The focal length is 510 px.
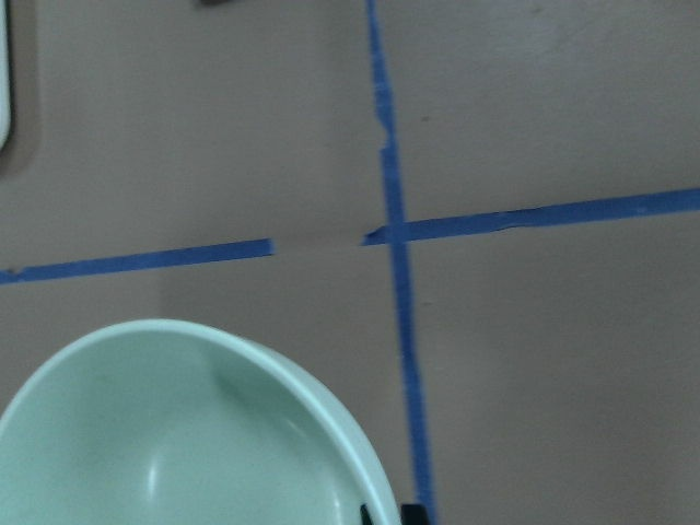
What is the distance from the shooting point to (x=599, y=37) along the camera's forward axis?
0.781 ft

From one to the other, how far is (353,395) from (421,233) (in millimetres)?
92

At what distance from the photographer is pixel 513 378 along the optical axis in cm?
24.4

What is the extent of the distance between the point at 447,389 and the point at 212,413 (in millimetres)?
116

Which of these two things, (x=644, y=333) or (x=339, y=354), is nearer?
(x=644, y=333)

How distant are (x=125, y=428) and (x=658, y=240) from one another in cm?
24.0

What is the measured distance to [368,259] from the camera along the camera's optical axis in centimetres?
26.7

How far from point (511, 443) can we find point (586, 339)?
0.201 ft

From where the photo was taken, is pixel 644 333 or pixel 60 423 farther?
pixel 644 333

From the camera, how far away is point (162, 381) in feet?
0.63

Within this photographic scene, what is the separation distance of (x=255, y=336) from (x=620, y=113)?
0.22m

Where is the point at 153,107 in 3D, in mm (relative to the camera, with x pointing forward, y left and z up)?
(312, 122, 95)

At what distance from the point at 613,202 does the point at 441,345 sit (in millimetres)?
105

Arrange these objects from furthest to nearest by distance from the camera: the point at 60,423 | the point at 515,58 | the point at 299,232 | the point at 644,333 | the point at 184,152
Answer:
1. the point at 184,152
2. the point at 299,232
3. the point at 515,58
4. the point at 644,333
5. the point at 60,423

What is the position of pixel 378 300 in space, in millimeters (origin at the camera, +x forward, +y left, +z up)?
(265, -14, -21)

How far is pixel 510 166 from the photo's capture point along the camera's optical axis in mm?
248

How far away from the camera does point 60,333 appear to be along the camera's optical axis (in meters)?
0.33

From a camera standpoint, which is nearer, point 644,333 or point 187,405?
point 187,405

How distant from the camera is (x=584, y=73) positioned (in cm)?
24.0

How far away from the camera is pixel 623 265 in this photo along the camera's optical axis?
231 millimetres

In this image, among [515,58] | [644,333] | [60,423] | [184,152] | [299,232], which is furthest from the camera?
[184,152]

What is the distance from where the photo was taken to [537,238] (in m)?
0.24

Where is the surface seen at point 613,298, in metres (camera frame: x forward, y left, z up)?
(0.232, -0.120, -0.017)
